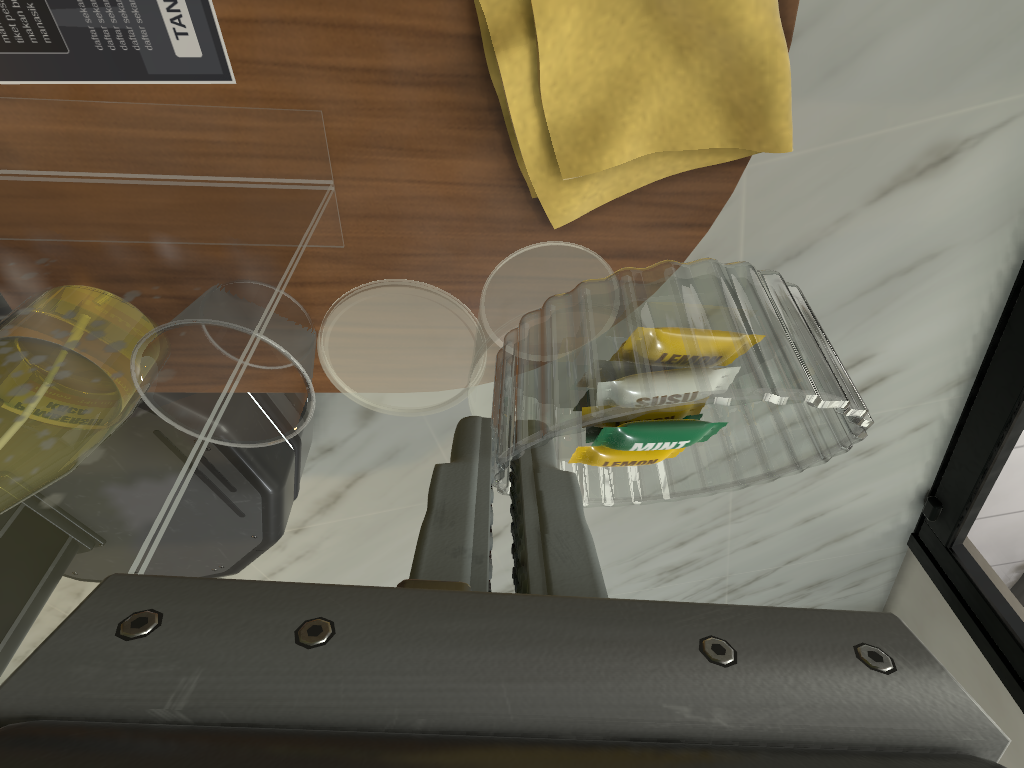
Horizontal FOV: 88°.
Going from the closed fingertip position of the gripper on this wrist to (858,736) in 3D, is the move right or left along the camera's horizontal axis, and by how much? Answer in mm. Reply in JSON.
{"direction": "right", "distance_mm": 41}

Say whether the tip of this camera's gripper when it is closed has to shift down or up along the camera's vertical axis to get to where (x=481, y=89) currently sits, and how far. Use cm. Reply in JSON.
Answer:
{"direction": "up", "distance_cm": 16.8}

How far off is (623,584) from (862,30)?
135.1cm

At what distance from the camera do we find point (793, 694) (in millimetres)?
63

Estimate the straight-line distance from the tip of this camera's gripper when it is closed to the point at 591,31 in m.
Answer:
0.203

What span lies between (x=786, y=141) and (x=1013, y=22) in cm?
70.3

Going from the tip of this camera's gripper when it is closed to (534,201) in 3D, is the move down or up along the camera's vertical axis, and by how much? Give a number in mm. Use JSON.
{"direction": "up", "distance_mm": 125}

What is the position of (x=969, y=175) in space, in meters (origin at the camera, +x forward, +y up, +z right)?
(0.783, 0.307, 0.673)

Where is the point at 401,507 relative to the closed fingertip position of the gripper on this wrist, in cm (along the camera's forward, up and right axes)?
(107.5, -26.8, -25.4)

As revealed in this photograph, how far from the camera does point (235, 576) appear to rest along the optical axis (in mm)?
1394

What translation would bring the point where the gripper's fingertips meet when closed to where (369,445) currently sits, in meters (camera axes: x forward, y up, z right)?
(0.930, -0.107, -0.289)

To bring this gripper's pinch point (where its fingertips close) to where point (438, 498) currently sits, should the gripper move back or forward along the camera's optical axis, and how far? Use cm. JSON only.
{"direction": "back", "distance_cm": 4.7}

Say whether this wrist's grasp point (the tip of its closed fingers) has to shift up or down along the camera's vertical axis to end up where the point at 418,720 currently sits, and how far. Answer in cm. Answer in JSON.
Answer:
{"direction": "down", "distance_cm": 1.6}

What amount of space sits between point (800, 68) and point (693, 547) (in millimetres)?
1132

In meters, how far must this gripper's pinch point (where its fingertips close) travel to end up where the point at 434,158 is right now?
0.195

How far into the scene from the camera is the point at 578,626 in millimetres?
70

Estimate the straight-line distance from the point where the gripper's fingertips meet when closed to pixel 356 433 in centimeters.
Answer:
96.0

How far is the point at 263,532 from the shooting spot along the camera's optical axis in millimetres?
833

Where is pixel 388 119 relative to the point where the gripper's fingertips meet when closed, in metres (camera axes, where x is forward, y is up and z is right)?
(0.113, 0.156, -0.061)

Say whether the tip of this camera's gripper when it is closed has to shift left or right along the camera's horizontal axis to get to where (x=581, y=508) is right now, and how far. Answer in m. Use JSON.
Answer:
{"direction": "right", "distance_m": 0.018}
